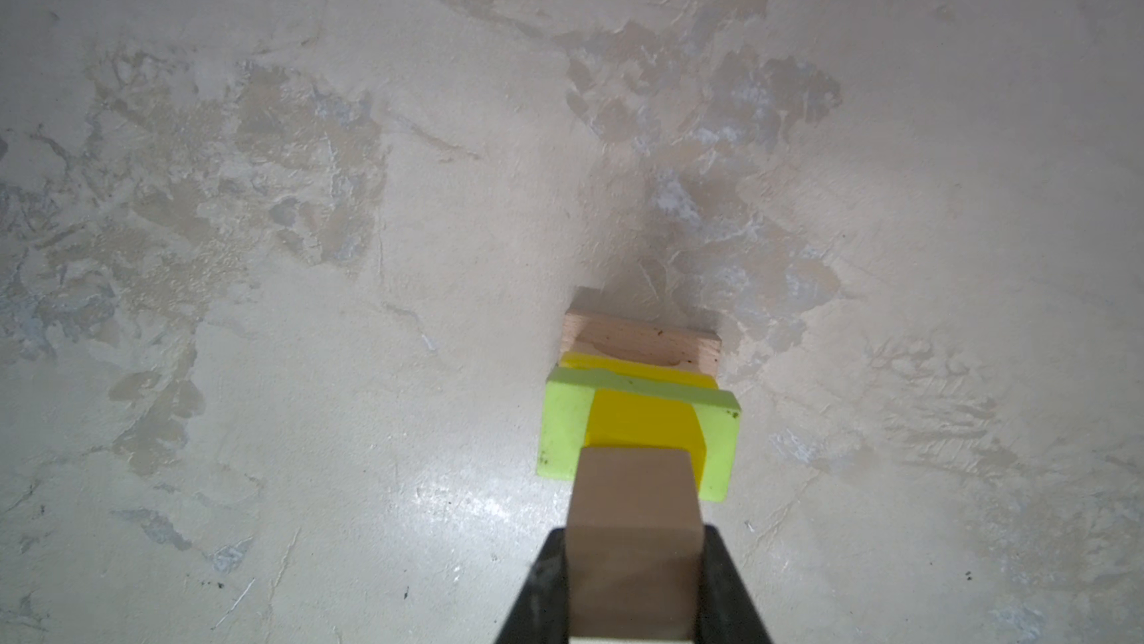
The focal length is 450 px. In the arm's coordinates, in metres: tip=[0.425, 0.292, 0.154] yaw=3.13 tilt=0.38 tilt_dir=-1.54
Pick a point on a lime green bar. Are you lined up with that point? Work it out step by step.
Lime green bar: pixel (573, 384)
Spot straight below the gripper: (625, 562)
Gap right in the picture: about -0.016 m
Gap up in the picture: about 0.024 m
Picture right, in the arm's axes = (cos(yaw), sin(yaw)) = (cos(3.13), sin(3.13)) = (-1.000, 0.012)
Picture up, in the arm's axes = (-sin(yaw), cos(yaw)) = (-0.012, -1.000)
Move = gap right * picture right + gap up * picture up = -0.016 * (-1.000, 0.012) + 0.024 * (-0.012, -1.000) = (0.016, -0.024) m
Target = tip + move = (0.425, 0.292) + (0.016, -0.024) = (0.441, 0.268) m
Length of the move = sqrt(0.016^2 + (-0.024)^2) = 0.029 m
Lined up (within 0.02 m)? 0.029 >= 0.02, so no
